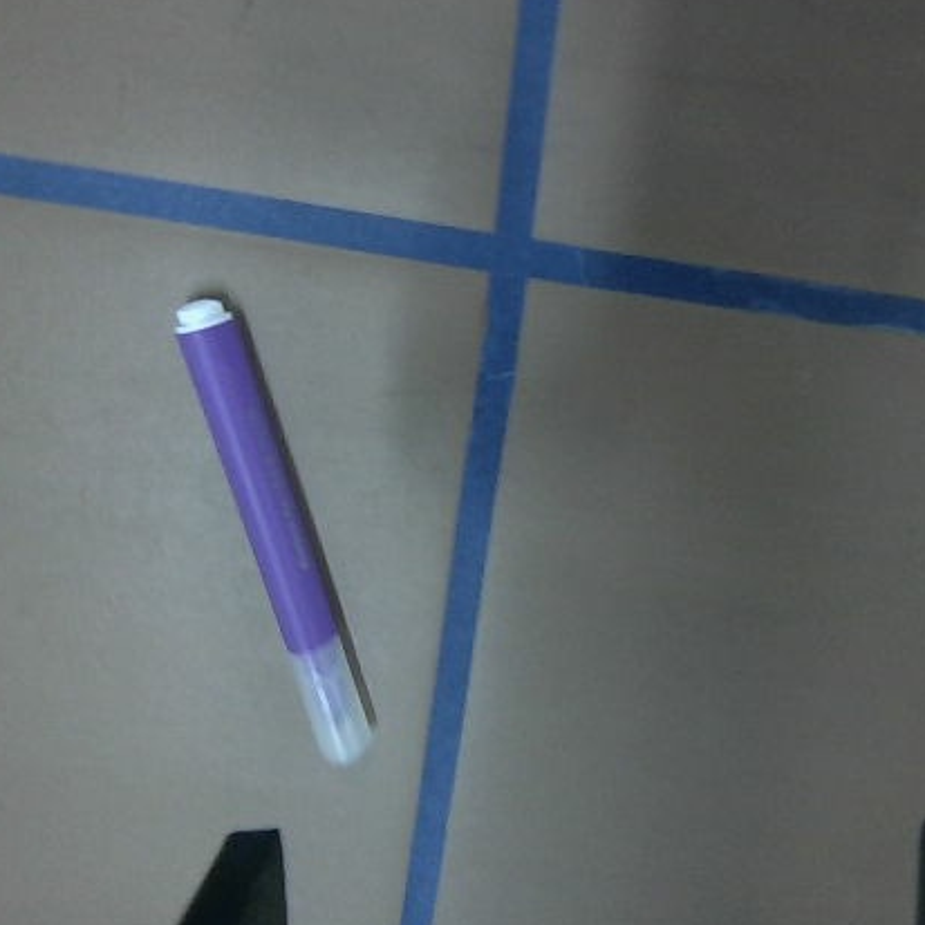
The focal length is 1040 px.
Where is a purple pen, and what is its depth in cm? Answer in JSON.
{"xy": [211, 334], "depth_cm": 26.6}
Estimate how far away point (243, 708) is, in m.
0.308
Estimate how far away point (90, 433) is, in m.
0.283
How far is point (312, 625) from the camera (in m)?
0.291
